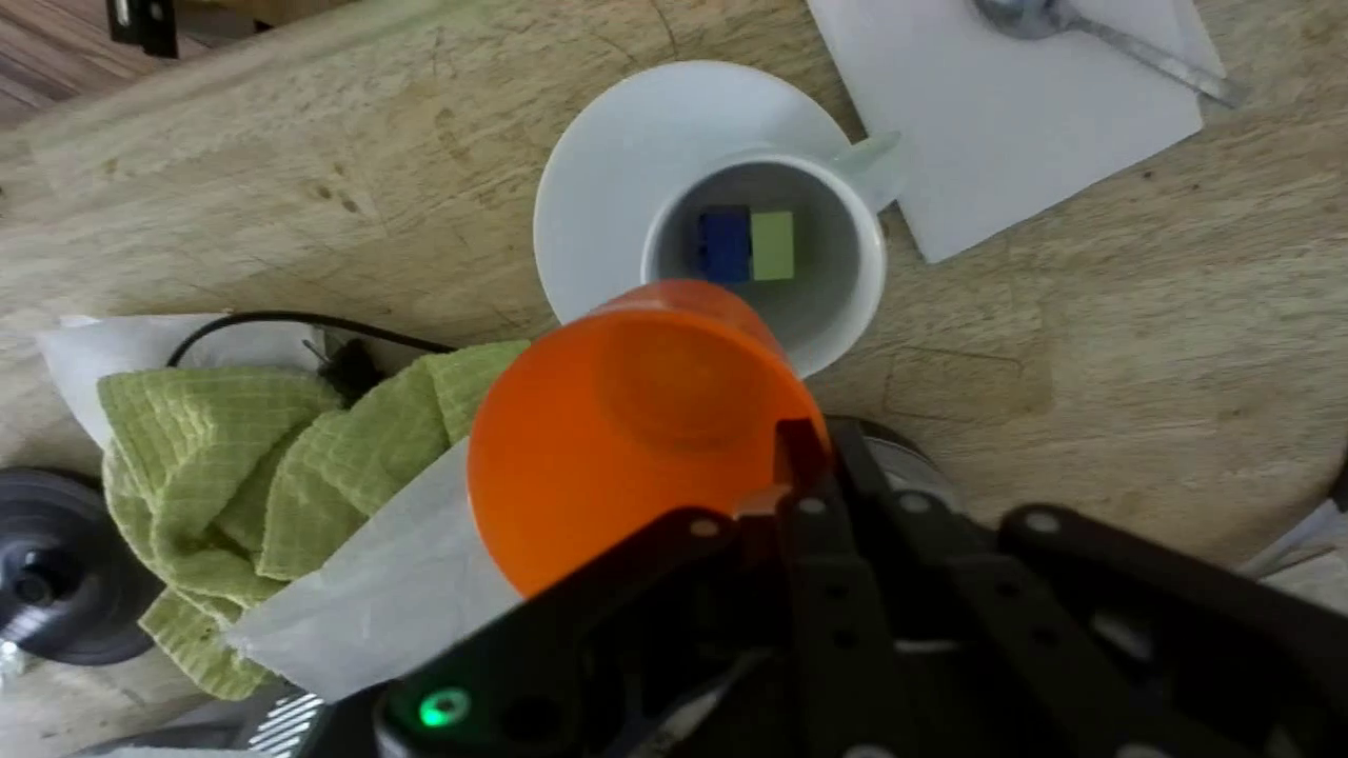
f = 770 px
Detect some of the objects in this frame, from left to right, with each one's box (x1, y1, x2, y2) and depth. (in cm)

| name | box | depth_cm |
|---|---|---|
| black pot lid | [0, 468, 162, 665] | 48.8 |
| white paper napkin | [36, 313, 323, 450] | 42.3 |
| green cloth | [99, 342, 527, 699] | 41.0 |
| white paper napkin | [225, 438, 520, 701] | 40.0 |
| white saucer | [534, 61, 849, 323] | 39.0 |
| white mug | [641, 133, 908, 378] | 34.1 |
| blue block | [698, 206, 752, 284] | 36.6 |
| light green block | [750, 212, 794, 281] | 36.4 |
| white paper napkin | [809, 0, 1220, 262] | 37.5 |

